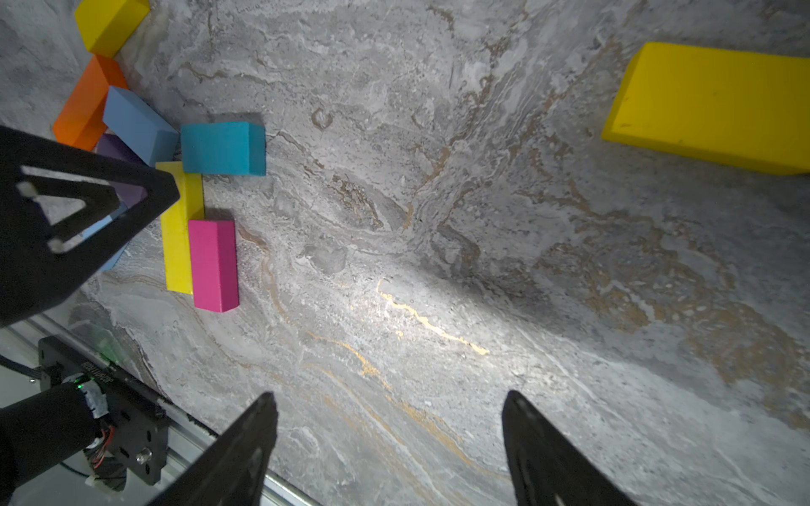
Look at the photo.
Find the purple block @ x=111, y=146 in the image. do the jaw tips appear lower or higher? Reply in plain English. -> In the image, the jaw tips appear lower than the purple block @ x=111, y=146.
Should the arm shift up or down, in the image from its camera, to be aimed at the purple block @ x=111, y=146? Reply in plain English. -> Shift up, then it points at the purple block @ x=111, y=146.
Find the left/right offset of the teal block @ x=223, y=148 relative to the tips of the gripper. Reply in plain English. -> Something like 10.8 centimetres left.
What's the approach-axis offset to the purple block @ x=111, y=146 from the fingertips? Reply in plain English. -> Around 16.3 centimetres to go.
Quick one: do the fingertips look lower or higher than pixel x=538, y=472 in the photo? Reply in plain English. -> The fingertips are higher in the photo.
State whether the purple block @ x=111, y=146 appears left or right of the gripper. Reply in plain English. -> From what I can see, left.
